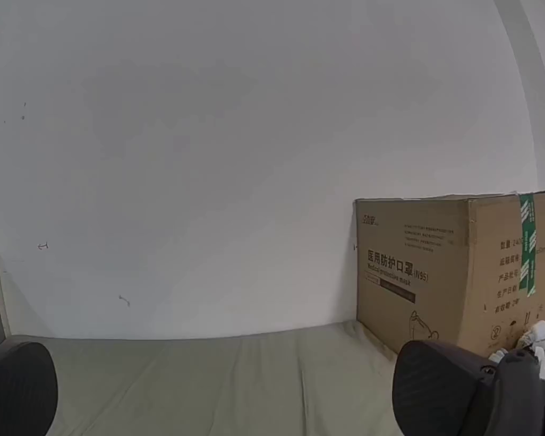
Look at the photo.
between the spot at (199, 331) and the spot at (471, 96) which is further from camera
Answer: The spot at (471, 96).
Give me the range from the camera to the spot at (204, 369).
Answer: 32.9in.
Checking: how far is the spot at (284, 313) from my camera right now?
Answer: 45.1in.
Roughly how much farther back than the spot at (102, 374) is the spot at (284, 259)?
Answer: 15.3in.
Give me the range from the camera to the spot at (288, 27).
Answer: 43.1in.
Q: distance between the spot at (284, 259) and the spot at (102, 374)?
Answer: 29.7in.
